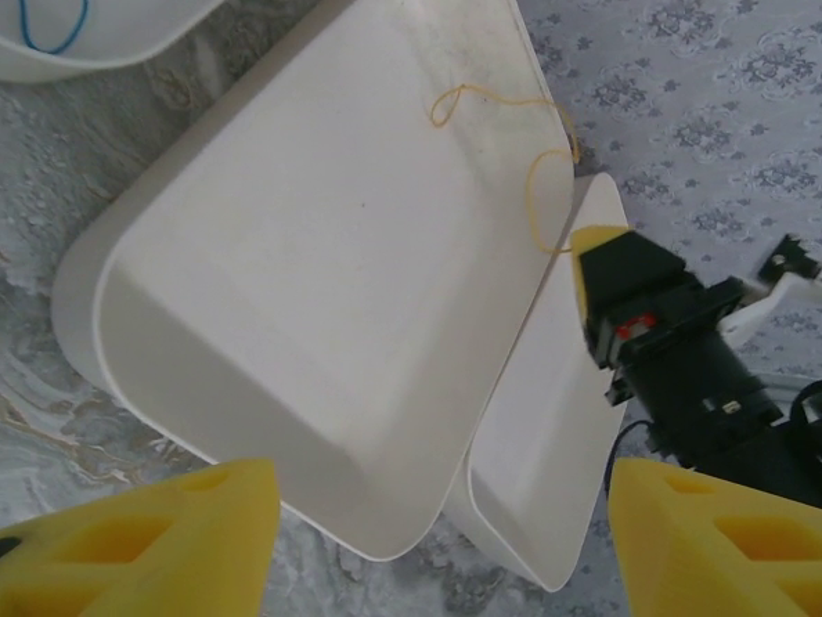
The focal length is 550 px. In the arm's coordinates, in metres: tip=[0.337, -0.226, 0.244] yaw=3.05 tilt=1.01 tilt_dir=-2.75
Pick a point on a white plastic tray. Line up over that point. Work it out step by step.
White plastic tray: at (305, 295)
Spot straight below the gripper: (2, 357)
Offset right in the picture ≈ 0.156 m
Offset up in the picture ≈ 0.018 m
Picture right, in the arm's axes = (cos(yaw), sin(yaw)) = (cos(3.05), sin(3.05)) = (-0.996, 0.091)
Picture up, in the arm's axes = (-sin(yaw), cos(yaw)) = (-0.091, -0.996)
Move = offset right × picture right + offset up × picture up = 0.156 × (-0.996, 0.091) + 0.018 × (-0.091, -0.996) = (-0.157, -0.004) m
Target = tip + move = (0.337, -0.226) + (-0.157, -0.004) = (0.180, -0.230) m
Distance to move = √((-0.157)² + (-0.004)²) = 0.157 m
Lined up already (within 0.02 m)? 0.157 ≥ 0.02, so no
